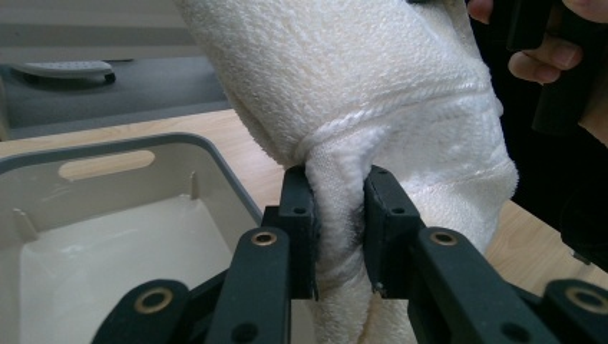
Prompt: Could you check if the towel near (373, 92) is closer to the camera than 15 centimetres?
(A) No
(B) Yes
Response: B

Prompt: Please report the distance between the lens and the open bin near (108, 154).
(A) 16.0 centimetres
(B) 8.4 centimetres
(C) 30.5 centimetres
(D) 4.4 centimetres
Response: C

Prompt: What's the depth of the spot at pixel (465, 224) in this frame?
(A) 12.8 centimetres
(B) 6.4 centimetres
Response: A

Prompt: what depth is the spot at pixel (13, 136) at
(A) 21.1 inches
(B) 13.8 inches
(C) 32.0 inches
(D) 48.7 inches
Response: D

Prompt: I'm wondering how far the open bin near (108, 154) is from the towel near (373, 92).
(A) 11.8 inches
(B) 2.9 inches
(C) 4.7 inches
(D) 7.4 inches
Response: A

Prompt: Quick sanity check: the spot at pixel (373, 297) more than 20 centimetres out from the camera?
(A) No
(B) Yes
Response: A

